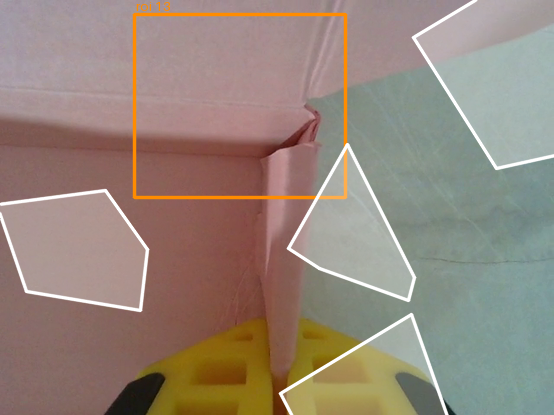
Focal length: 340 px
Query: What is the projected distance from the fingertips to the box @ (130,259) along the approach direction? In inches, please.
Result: 0.6 inches
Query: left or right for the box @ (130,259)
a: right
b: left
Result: b
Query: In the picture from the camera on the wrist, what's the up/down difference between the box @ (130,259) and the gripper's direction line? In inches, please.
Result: up by 0.6 inches
